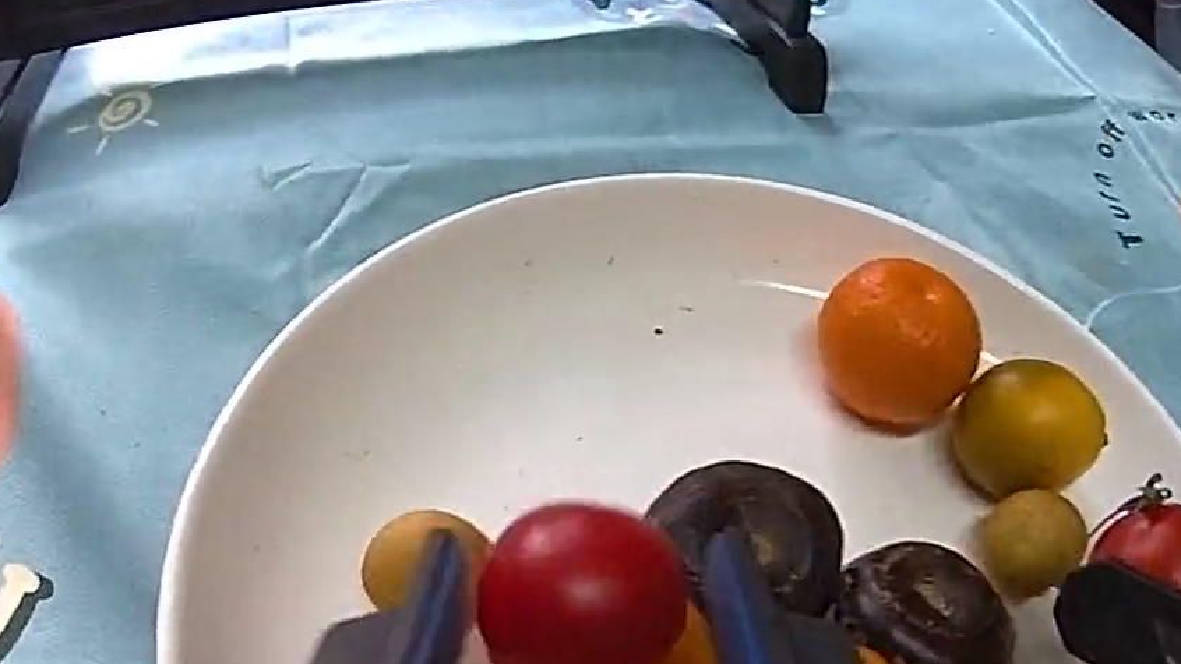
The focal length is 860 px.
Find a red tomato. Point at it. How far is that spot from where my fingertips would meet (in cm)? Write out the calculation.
Where the fingertips would meet: at (581, 555), depth ~ 13.1 cm
Red tomato: at (580, 594), depth ~ 10.6 cm
Forward = object depth - fingertip depth = 10.6 - 13.1 = -2.5 cm
Right of the fingertips ~ 0.0 cm
Down from the fingertips ~ -0.1 cm
Straight-line distance = sqrt(forward**2 + right**2 + down**2) = sqrt((-2.5)**2 + 0.0**2 + (-0.1)**2) = 2.5 cm
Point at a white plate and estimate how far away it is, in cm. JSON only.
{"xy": [602, 336], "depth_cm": 23.8}
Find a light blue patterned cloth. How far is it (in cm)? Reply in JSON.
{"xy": [998, 91], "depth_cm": 37.0}
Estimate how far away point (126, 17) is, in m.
0.30
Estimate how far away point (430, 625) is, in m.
0.10
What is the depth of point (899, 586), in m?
0.17
